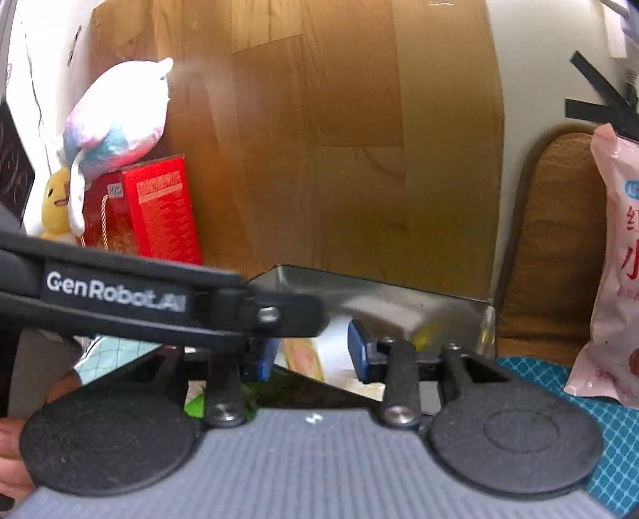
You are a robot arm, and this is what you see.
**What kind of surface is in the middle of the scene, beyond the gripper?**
A brown wood-grain surface

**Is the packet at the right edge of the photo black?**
No, it's pink.

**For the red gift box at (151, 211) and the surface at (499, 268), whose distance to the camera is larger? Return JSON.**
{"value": "red gift box at (151, 211)"}

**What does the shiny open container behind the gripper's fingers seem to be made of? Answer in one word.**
Metal

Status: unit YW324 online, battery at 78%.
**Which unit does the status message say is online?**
YW324

